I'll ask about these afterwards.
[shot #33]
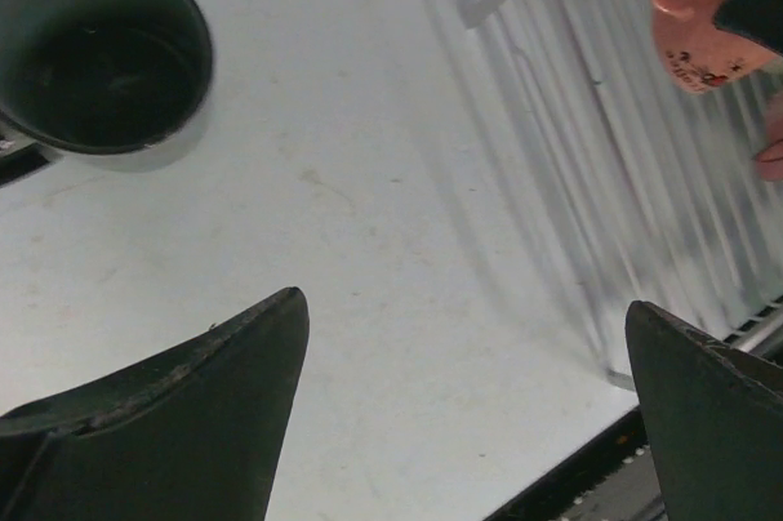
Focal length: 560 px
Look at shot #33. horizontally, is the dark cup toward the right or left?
Left.
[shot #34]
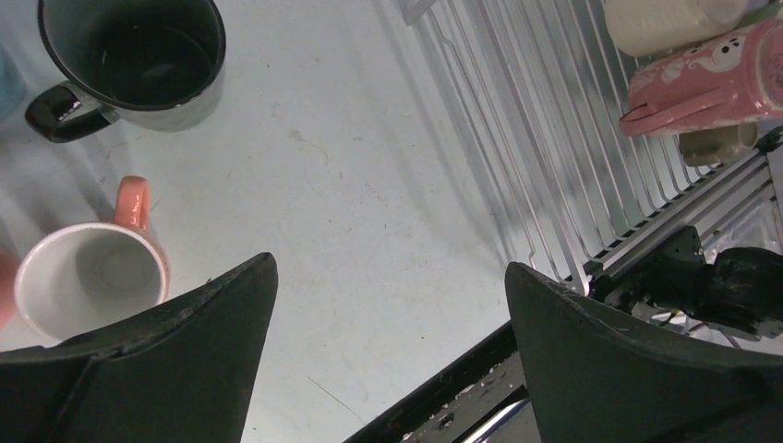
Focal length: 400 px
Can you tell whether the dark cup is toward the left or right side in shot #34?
Left.
